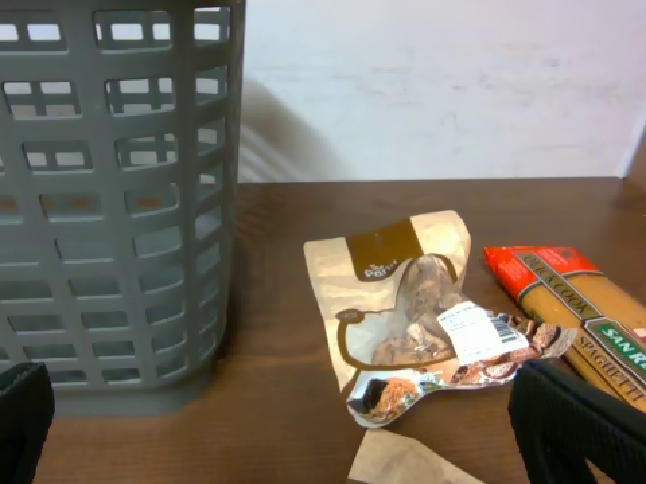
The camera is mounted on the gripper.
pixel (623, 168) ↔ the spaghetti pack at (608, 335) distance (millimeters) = 457
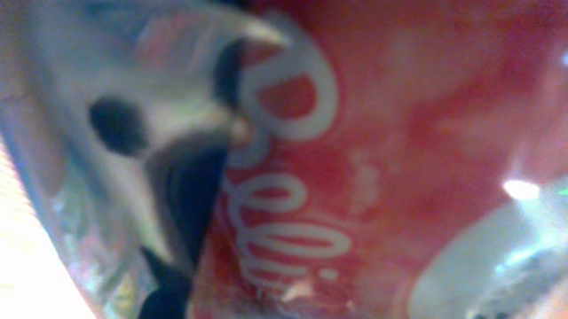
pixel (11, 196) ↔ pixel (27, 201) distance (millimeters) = 14
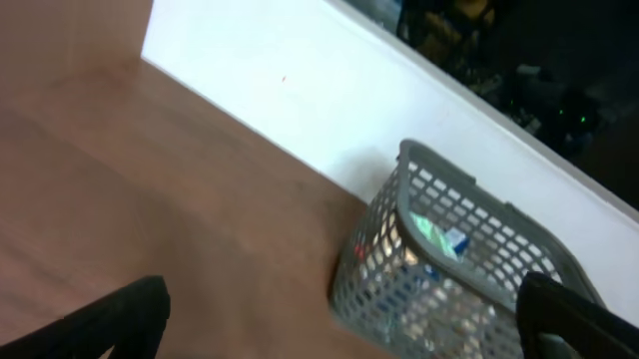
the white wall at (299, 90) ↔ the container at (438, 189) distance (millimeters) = 395
